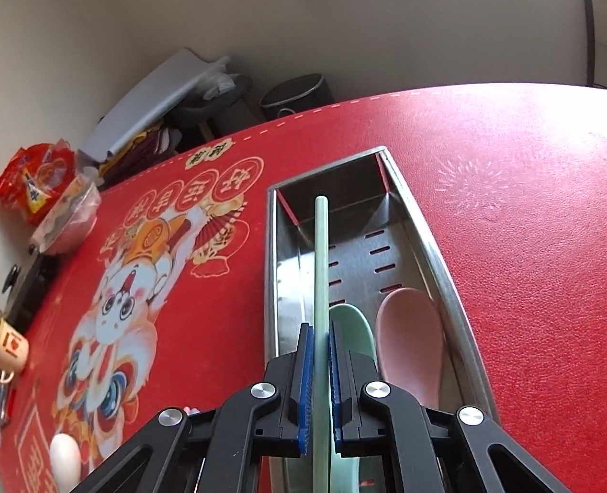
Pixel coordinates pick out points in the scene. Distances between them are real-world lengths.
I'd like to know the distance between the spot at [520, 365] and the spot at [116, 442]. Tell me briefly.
About 30.9 centimeters apart.

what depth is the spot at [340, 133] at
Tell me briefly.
Roughly 32.4 centimeters.

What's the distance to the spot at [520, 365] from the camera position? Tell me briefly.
11.5 centimeters.

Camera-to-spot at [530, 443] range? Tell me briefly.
8.7 centimeters from the camera.

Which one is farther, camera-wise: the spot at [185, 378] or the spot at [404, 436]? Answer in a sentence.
The spot at [185, 378] is further away.

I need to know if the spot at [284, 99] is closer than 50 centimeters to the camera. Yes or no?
No

